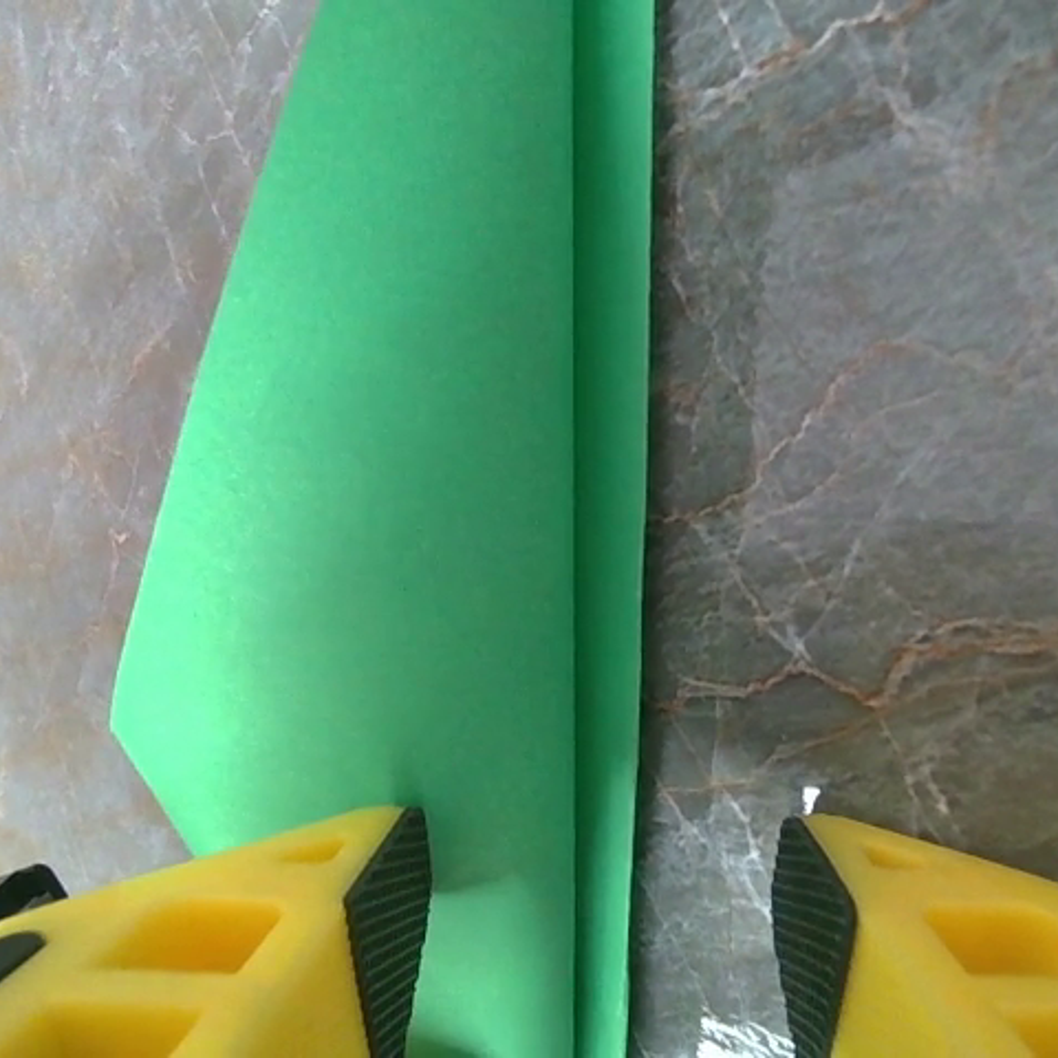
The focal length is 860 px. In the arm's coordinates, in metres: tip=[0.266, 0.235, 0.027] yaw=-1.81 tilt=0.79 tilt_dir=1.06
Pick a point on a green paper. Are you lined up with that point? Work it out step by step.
Green paper: pixel (400, 523)
Going straight down, the gripper lands at: (684, 795)
Gap right in the picture ≈ -0.019 m
Gap up in the picture ≈ 0.036 m
Picture right, in the arm's axes = (cos(yaw), sin(yaw)) = (cos(-1.81), sin(-1.81)) = (-0.237, -0.972)
Picture up, in the arm's axes = (-sin(yaw), cos(yaw)) = (0.972, -0.237)
Move = gap right × picture right + gap up × picture up = -0.019 × (-0.237, -0.972) + 0.036 × (0.972, -0.237) = (0.039, 0.010) m
Target = tip + move = (0.266, 0.235) + (0.039, 0.010) = (0.305, 0.245) m
Length of the move = √(0.039² + 0.010²) = 0.040 m
Lined up (within 0.02 m)? 0.040 ≥ 0.02, so no
